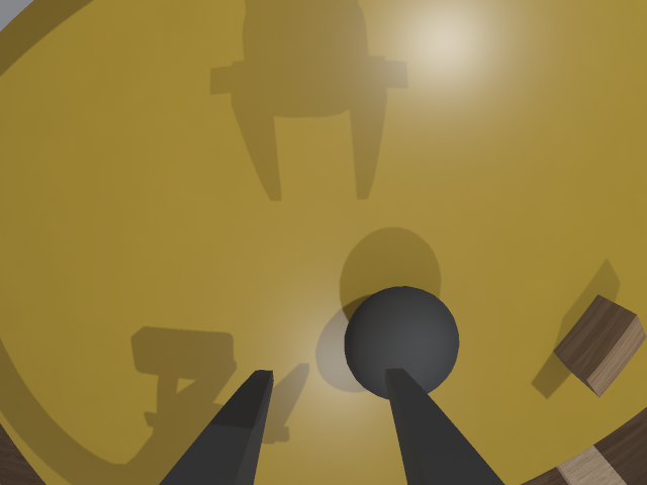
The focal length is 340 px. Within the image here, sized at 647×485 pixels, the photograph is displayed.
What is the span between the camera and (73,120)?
18.9 cm

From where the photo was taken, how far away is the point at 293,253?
208mm

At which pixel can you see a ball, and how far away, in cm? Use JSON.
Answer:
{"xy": [401, 338], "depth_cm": 15.3}

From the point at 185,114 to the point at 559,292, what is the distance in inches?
11.70

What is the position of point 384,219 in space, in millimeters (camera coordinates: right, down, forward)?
(38, -14, 203)

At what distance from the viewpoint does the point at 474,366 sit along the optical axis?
0.736ft

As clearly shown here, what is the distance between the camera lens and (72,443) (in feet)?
0.83

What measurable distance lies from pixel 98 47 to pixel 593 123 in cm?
37.8

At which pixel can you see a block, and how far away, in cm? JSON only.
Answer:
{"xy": [601, 344], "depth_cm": 18.3}

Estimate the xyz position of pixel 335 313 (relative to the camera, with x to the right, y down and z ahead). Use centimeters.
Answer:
(0.8, 4.7, 21.6)

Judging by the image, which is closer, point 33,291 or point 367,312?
point 367,312

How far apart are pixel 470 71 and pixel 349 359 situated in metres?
0.19

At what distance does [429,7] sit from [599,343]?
0.885ft

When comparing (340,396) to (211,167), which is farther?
(340,396)

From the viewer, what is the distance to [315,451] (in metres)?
0.24

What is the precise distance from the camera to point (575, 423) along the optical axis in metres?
0.24

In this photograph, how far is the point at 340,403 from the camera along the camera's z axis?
230mm

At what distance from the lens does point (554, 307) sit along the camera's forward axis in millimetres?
216

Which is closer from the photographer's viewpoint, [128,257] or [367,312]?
[367,312]
